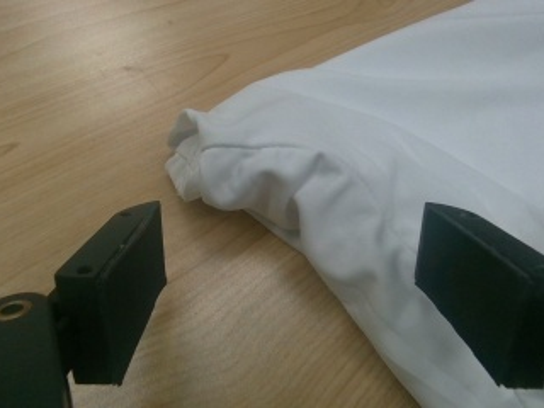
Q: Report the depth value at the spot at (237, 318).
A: Around 11.5 centimetres
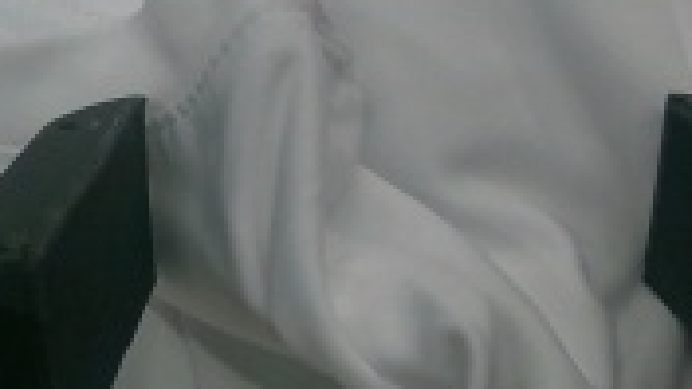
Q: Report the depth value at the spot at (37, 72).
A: Around 11.2 centimetres
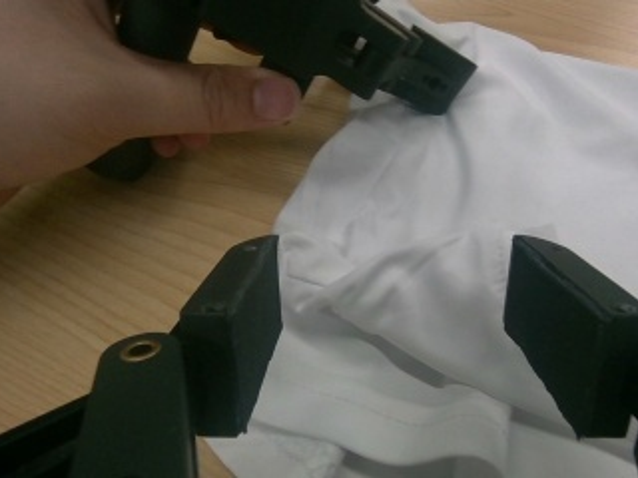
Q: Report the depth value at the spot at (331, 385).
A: Around 10.4 centimetres
